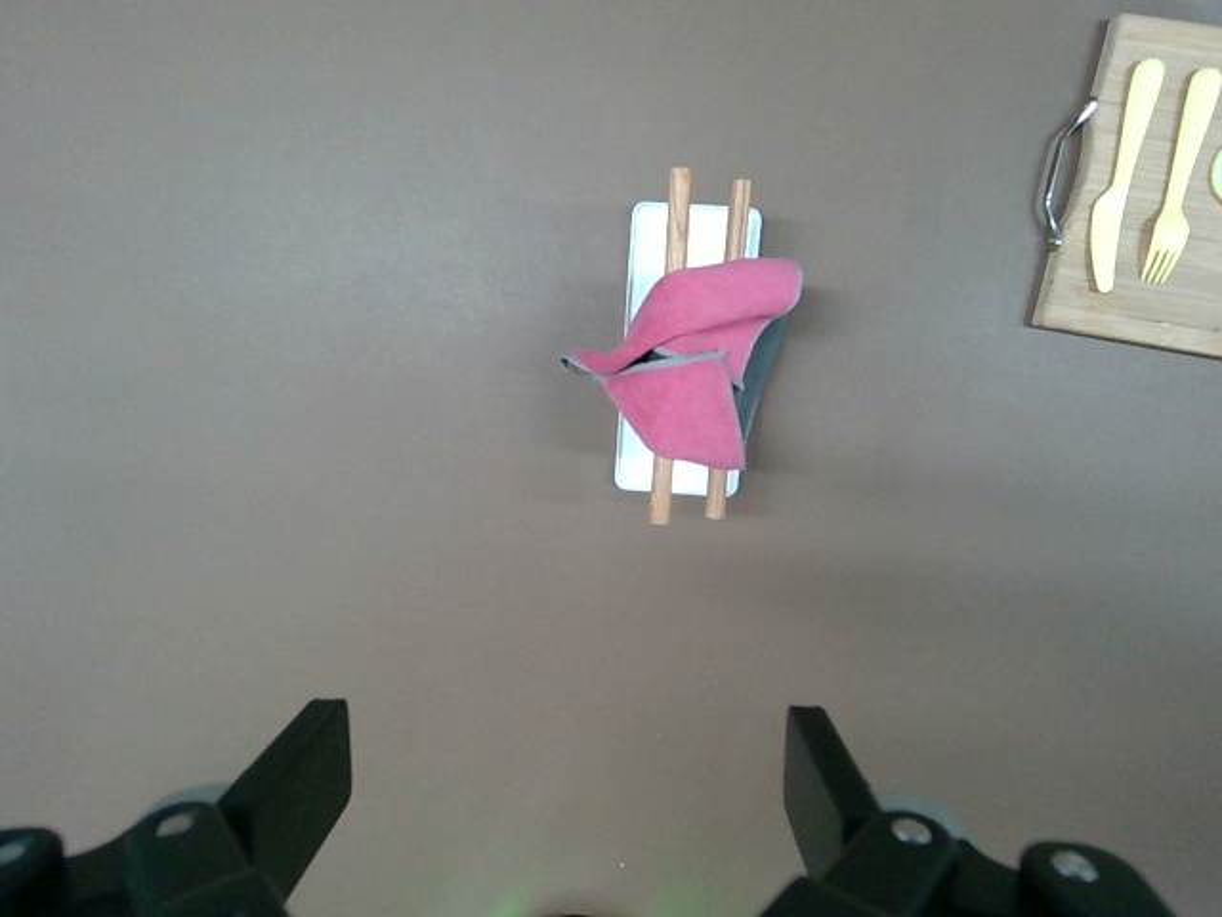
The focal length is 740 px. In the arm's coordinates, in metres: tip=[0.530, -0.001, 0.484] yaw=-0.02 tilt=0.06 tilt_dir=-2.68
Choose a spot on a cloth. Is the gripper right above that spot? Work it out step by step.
Cloth: pixel (688, 352)
Spot straight below the gripper: (635, 475)
Error right in the image ≈ 0.042 m
Error up in the image ≈ 0.098 m
Image right, in the arm's axes = (cos(yaw), sin(yaw)) = (cos(-0.02), sin(-0.02)) = (1.000, -0.020)
Image up, in the arm's axes = (-sin(yaw), cos(yaw)) = (0.020, 1.000)
Move = error right · image right + error up · image up = 0.042 · (1.000, -0.020) + 0.098 · (0.020, 1.000) = (0.044, 0.097) m
Target = tip + move = (0.530, -0.001) + (0.044, 0.097) = (0.574, 0.096) m
Length of the move = √(0.044² + 0.097²) = 0.107 m
Lined up (within 0.02 m)? 0.107 ≥ 0.02, so no
